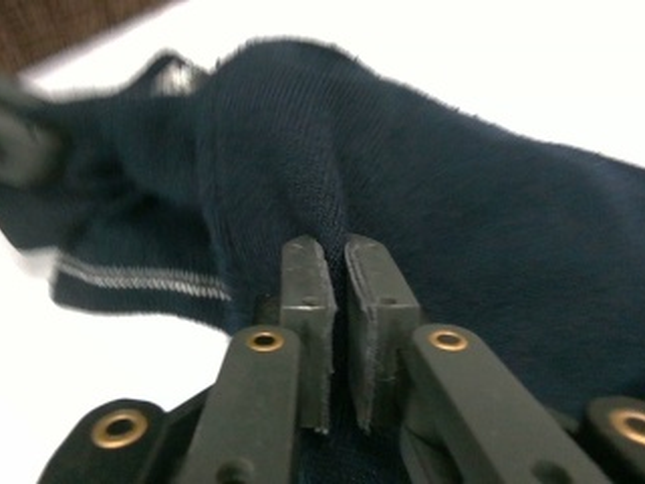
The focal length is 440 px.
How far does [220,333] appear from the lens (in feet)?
0.555

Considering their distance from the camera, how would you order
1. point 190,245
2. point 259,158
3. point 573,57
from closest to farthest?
point 259,158
point 190,245
point 573,57

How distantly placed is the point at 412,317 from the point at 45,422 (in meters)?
0.143

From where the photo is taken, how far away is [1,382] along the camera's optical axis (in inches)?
6.11

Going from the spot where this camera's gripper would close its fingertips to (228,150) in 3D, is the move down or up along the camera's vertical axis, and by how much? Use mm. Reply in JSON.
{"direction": "up", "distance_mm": 33}

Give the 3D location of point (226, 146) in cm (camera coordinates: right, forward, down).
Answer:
(-2.8, 12.6, -2.8)

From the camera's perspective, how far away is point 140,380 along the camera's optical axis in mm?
158

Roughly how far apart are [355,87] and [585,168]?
95 mm

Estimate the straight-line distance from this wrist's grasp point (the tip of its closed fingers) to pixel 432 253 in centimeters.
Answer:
5.1

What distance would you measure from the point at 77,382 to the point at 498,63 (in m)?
0.273

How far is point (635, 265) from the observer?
0.534ft

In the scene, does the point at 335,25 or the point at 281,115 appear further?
the point at 335,25

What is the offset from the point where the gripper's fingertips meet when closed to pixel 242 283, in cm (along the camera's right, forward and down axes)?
(-2.4, 1.0, 0.5)

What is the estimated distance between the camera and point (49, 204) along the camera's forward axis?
0.518 feet

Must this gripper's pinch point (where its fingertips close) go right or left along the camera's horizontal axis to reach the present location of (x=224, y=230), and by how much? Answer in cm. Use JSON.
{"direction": "left", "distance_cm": 2.9}

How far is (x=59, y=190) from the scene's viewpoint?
15.5cm

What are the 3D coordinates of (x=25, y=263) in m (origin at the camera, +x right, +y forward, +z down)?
(-0.130, 0.182, 0.009)

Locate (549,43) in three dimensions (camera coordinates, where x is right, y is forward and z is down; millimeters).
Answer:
(139, 277, -122)

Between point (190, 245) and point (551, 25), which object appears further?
point (551, 25)

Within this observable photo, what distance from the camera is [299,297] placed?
0.081 meters

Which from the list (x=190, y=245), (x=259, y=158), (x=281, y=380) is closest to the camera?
(x=281, y=380)

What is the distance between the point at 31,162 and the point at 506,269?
6.40 inches

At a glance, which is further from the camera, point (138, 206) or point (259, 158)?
point (138, 206)

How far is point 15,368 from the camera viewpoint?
6.23 inches

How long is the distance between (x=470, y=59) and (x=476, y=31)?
1.17 inches

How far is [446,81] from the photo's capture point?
0.836 feet

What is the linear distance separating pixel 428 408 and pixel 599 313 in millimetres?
118
